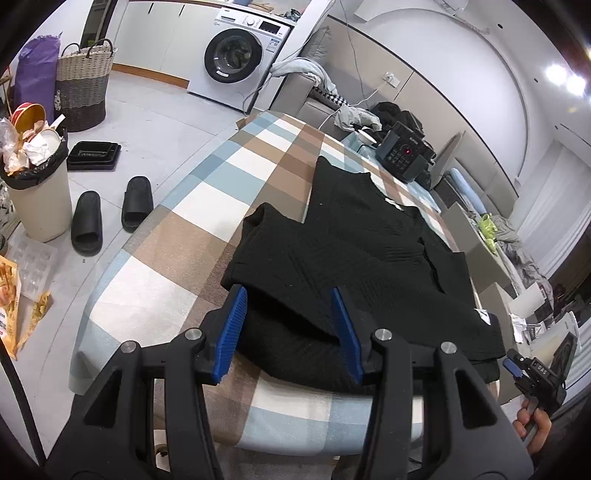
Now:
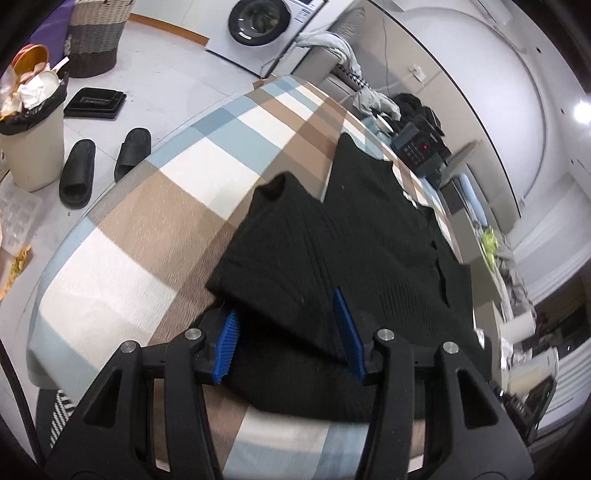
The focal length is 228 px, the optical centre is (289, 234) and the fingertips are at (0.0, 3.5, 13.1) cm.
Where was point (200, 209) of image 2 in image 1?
[207, 237]
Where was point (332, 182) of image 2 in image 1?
[312, 202]
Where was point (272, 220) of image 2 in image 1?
[258, 241]
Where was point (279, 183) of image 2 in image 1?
[260, 212]
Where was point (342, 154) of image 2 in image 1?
[320, 176]
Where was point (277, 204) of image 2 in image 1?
[260, 228]
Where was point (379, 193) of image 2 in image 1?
[360, 204]
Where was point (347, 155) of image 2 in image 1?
[325, 176]
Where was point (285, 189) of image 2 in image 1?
[264, 217]
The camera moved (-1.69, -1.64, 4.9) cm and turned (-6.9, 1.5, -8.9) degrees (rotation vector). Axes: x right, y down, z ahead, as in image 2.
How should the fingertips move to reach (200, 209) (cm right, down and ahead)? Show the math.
In image 1: (207, 237)
Lens distortion: small
Without the rotation = (207, 237) rotated by (6.9, -1.5, 8.9) degrees = (202, 196)
Parallax in y = 196 - 209 = -13 px
Pixels from centre = 196 - 234 = -38 px
Depth = (focal length * move down - pixels from centre * move ahead) / parallax = (228 * (-1.64) - (-38) * 4.9) / (-13) = (-373.92 - (-186.2)) / (-13) = -187.72 / (-13) = 14.4 cm
Right of the camera: about -6.0 cm
Down from the camera: about -1.6 cm
Offset = (right, down, depth) - fingertips = (-6.0, -1.6, 14.4) - (0.0, 3.5, 13.1) = (-6.0, -5.1, 1.3) cm
Would the fingertips close on that exact spot? no
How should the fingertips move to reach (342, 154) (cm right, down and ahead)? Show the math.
In image 1: (320, 176)
Lens distortion: too large to triangulate
Depth by eye: about 29.2 cm
Right of the camera: about 7.3 cm
Down from the camera: about -10.9 cm
Offset = (right, down, depth) - fingertips = (7.3, -10.9, 29.2) - (0.0, 3.5, 13.1) = (7.3, -14.4, 16.1) cm
Would the fingertips close on that exact spot? no
